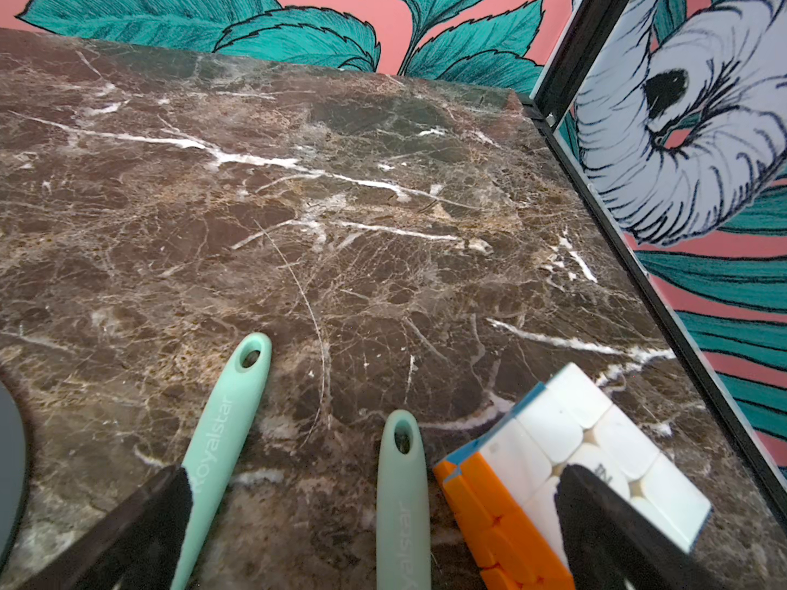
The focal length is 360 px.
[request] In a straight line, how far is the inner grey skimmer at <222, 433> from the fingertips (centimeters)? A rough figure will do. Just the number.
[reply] 8
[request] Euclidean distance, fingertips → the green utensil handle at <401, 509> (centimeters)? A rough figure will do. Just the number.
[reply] 6
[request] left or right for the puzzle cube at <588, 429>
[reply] right
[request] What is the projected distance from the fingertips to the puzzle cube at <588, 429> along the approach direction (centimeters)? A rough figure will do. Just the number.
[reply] 3
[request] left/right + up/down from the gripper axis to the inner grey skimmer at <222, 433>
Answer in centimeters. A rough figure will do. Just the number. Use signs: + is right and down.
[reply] [-6, 3]
